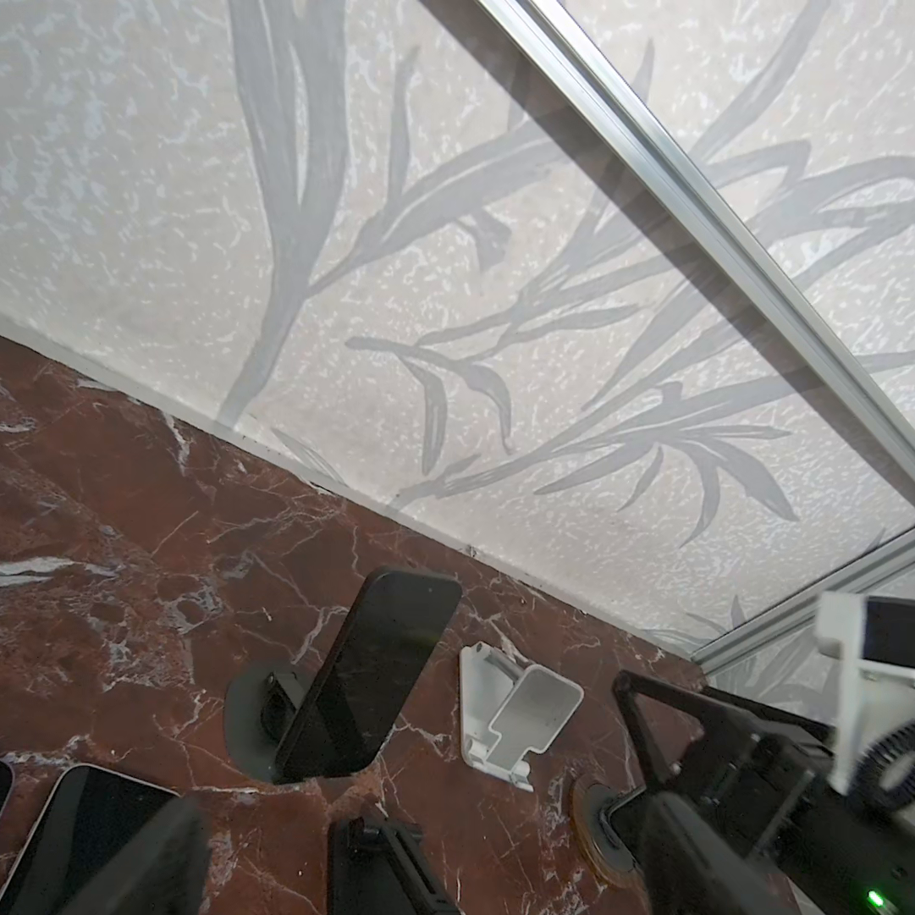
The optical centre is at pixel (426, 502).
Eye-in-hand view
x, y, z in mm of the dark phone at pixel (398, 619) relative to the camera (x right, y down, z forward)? [-17, 62, 333]
